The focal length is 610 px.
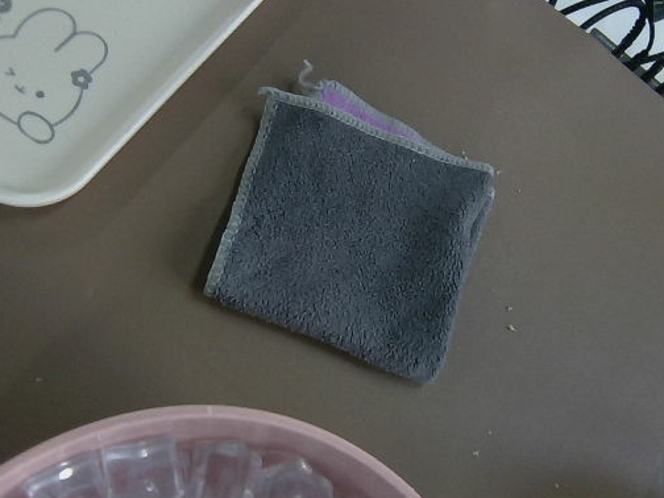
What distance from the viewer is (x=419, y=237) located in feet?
1.025

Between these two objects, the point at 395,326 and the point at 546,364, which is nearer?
the point at 395,326

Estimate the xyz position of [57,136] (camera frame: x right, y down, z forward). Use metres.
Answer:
(-0.131, -0.054, 0.289)

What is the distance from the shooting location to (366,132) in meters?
0.321

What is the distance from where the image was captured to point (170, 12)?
1.053 feet

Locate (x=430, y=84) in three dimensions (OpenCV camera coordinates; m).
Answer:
(0.056, -0.093, 0.352)

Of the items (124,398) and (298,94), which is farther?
(298,94)

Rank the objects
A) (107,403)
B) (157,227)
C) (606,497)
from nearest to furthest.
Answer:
(107,403)
(157,227)
(606,497)

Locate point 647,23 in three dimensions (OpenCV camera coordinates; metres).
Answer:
(0.237, -0.170, 0.469)

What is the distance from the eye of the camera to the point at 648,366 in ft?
1.119

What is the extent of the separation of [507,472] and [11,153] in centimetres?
28.6

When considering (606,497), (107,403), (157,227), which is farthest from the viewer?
(606,497)

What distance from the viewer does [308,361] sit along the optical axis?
0.963 ft

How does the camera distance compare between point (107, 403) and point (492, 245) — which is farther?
point (492, 245)

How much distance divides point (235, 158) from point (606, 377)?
23.1 cm

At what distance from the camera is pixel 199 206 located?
0.300 metres

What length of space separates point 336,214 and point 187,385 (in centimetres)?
11.0

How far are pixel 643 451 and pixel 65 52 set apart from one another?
0.364m

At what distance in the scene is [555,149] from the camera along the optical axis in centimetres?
36.3

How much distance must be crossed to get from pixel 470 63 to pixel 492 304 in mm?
143

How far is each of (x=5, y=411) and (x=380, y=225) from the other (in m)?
0.192

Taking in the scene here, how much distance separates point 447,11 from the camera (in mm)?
368

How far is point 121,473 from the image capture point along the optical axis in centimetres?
19.2
